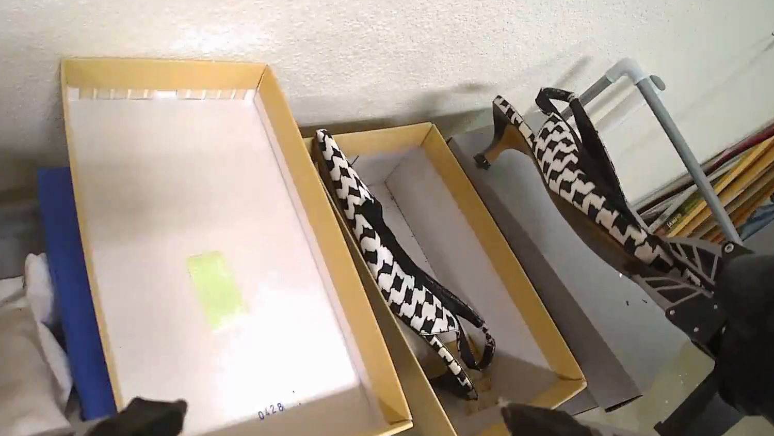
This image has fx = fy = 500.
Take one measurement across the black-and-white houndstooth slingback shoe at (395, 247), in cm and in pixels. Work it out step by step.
Real size ≈ 24.0 cm
Opposite edges: (324, 131), (469, 368)
Size in the image = √((469 - 324)² + (368 - 131)²) = 278 px
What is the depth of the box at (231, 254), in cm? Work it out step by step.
Real size ≈ 15.6 cm
Opposite edges: (92, 293), (337, 225)
Size in the image = √((337 - 92)² + (293 - 225)²) = 254 px
Distance from the camera = focal length × real size / size in the image = 500 × 15.6 / 254 = 30.7 cm
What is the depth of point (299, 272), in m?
0.336
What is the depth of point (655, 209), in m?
1.693
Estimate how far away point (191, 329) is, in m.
0.292
